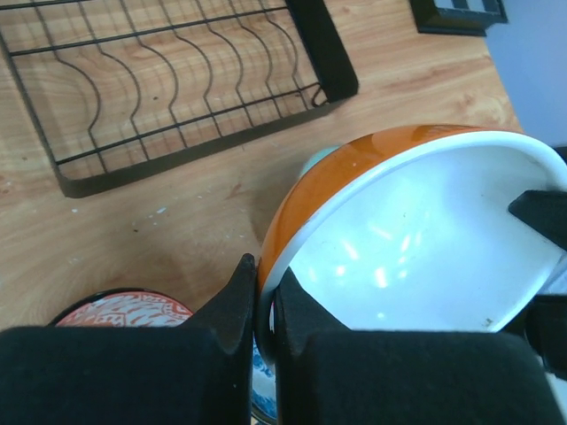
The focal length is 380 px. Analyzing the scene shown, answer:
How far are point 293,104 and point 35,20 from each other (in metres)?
0.252

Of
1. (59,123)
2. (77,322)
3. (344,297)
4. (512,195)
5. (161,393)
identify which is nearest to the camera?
(161,393)

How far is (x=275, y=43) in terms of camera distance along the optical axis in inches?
16.70

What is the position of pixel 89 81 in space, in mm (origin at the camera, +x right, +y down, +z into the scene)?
(-171, -115, 327)

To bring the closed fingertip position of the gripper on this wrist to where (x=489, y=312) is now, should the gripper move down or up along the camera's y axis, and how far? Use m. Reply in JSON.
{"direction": "down", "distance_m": 0.022}

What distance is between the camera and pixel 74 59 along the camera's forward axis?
0.324 m

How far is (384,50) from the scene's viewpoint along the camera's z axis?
1.681 ft

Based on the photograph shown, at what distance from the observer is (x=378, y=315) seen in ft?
0.560

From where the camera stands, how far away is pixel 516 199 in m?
0.137

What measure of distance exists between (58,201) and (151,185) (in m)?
0.076

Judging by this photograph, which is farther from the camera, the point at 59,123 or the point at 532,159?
the point at 59,123

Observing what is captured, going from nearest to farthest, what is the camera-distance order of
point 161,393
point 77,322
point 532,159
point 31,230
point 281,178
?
point 161,393 < point 532,159 < point 77,322 < point 31,230 < point 281,178

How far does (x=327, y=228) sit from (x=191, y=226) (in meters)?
0.218

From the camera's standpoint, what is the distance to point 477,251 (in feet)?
0.529

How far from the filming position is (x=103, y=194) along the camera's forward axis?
0.317 m

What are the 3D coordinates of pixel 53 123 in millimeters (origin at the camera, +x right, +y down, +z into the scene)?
(-191, -74, 308)

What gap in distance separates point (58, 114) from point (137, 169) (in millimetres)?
98

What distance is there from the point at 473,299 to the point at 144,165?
0.746 ft

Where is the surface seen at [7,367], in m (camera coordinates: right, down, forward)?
(-0.024, 0.013, 0.031)

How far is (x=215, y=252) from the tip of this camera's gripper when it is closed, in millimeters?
214

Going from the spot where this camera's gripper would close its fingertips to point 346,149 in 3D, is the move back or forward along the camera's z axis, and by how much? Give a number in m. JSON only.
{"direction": "back", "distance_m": 0.024}

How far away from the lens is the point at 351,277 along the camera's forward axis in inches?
6.59

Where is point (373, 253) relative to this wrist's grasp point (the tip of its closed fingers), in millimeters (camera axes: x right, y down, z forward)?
(46, -2, 19)

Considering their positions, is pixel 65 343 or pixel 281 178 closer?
pixel 65 343

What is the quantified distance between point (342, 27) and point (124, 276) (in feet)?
1.288

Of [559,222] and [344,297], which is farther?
[344,297]

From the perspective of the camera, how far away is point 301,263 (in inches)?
6.04
